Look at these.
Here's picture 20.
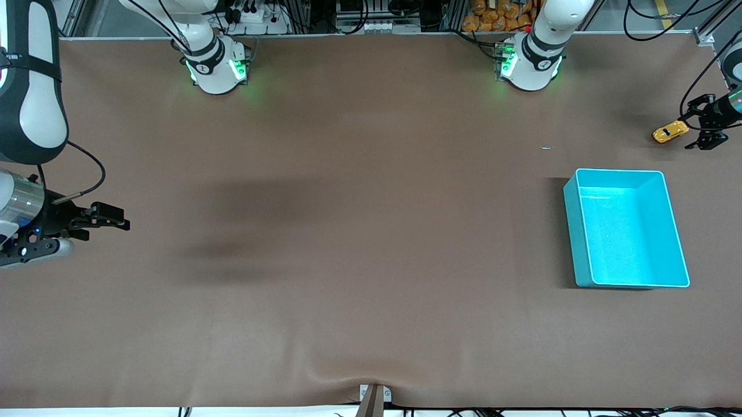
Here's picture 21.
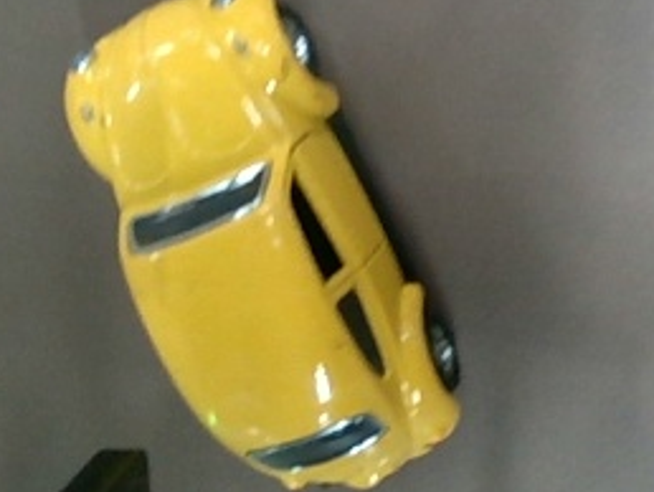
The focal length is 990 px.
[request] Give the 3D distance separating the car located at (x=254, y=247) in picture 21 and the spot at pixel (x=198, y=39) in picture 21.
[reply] about 4.1 centimeters
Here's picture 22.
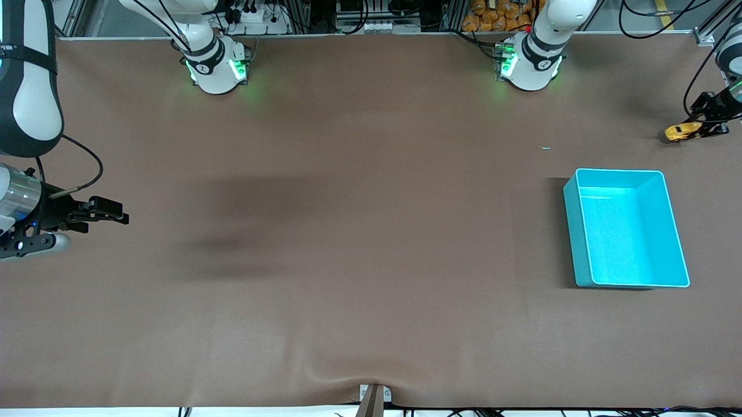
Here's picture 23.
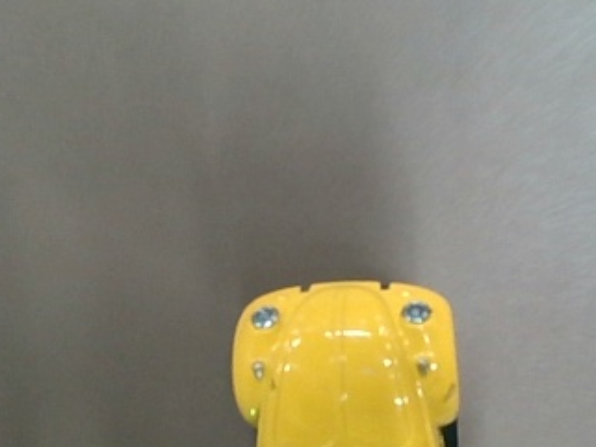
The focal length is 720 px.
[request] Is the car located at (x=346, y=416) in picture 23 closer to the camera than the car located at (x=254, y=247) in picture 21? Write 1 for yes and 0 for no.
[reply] 1
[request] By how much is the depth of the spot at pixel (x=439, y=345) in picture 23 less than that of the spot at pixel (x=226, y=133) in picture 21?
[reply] 4.2 centimeters
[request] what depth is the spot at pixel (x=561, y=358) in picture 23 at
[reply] about 19.0 centimeters
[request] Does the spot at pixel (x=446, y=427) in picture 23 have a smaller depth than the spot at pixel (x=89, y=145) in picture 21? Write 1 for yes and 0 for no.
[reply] 1
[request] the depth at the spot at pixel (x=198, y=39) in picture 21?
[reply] about 18.7 centimeters
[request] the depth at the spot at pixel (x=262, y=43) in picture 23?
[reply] about 19.7 centimeters
